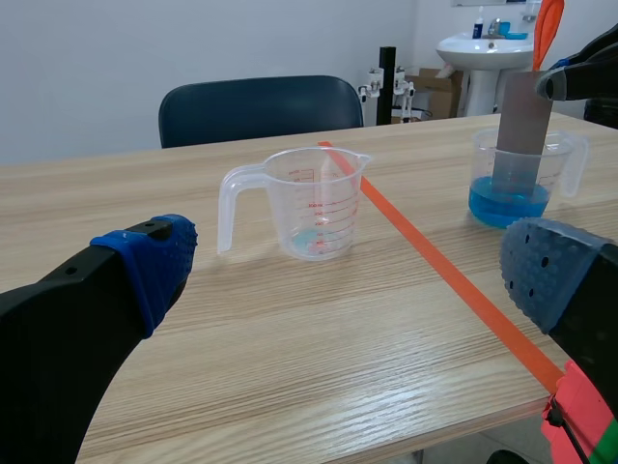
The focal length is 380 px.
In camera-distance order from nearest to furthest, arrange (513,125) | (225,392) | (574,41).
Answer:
(225,392) → (513,125) → (574,41)

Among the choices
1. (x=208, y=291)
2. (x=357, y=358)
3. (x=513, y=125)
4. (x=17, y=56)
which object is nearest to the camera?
(x=357, y=358)

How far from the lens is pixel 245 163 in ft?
1.920

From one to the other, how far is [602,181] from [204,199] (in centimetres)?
52.3

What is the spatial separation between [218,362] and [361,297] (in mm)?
123

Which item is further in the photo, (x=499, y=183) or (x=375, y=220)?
(x=375, y=220)

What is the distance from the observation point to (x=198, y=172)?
55.8 cm

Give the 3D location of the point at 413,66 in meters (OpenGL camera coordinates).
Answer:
(0.445, 0.758, -1.657)

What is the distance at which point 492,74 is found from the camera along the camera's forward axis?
5.140ft

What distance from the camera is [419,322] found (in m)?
0.286

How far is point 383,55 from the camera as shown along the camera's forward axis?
127.1 cm

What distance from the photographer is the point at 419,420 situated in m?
0.219

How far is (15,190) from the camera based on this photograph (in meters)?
0.525

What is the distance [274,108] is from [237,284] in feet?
1.691

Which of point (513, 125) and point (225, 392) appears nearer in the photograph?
point (225, 392)

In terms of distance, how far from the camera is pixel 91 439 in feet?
0.699

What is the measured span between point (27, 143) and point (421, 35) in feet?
5.134

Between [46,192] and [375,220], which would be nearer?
[375,220]

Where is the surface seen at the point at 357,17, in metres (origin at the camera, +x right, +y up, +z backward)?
(0.177, 0.862, -1.469)

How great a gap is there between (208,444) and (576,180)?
1.598 feet

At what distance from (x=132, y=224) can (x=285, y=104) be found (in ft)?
1.435

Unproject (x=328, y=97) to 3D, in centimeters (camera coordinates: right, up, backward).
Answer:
(3.3, 28.7, -76.7)

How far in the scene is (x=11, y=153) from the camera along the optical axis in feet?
4.136
